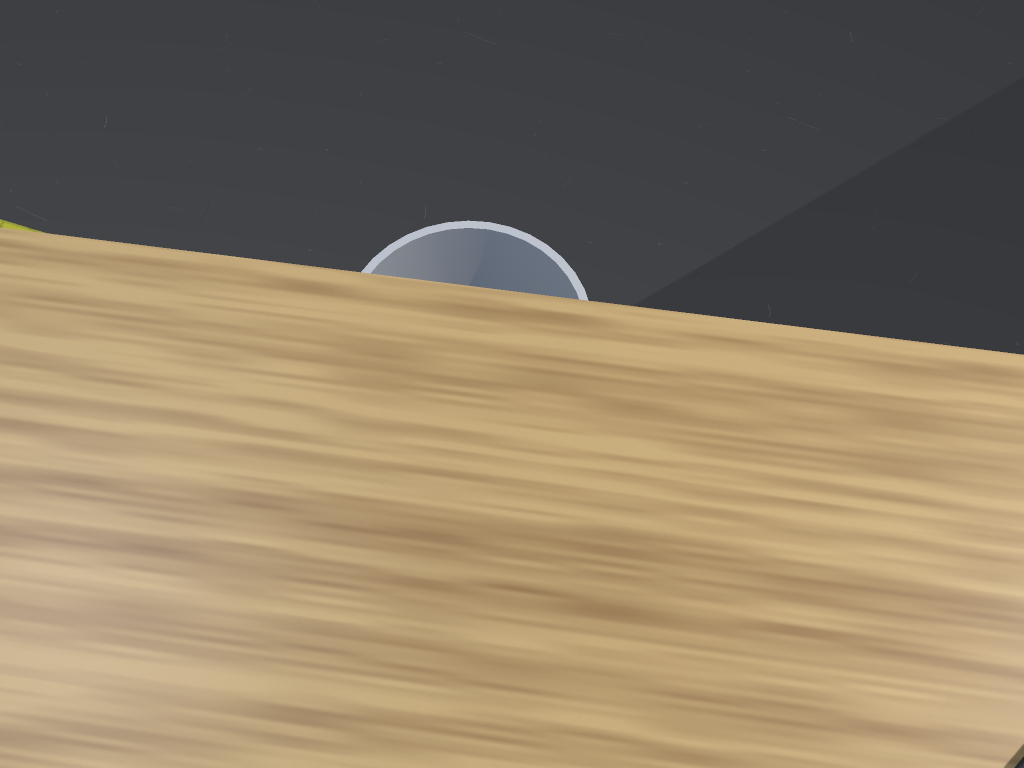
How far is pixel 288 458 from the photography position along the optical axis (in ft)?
0.95

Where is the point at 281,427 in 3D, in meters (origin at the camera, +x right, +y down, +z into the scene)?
(-0.047, 0.009, 0.293)

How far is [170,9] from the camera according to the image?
1.50 meters

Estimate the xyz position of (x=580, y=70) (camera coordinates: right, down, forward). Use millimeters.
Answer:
(70, -319, 1455)

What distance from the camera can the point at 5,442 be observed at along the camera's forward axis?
292mm

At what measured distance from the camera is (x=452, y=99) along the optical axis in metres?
1.44

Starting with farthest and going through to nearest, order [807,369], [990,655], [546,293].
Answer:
[546,293] → [807,369] → [990,655]

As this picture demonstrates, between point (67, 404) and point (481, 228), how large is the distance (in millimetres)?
226

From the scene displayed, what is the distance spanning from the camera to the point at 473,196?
1387mm

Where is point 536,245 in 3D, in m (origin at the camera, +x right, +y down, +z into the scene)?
(0.008, -0.048, 0.495)

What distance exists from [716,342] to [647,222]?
1084 mm

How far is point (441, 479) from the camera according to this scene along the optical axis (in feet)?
0.94

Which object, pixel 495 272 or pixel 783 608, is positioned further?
pixel 495 272

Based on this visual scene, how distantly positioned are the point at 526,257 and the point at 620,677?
0.834 ft

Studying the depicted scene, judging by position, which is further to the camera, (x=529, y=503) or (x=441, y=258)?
(x=441, y=258)

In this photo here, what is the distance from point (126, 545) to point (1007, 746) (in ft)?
0.56

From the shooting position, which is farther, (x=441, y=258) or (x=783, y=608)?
(x=441, y=258)

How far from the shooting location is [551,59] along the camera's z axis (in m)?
1.46

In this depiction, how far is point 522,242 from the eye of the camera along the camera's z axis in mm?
497

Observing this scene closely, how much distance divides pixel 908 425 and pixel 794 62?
123.0 centimetres

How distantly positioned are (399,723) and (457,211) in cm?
113.7

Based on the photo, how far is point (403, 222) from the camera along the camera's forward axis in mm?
1374

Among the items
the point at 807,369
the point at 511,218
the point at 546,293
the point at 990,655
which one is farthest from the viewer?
the point at 511,218
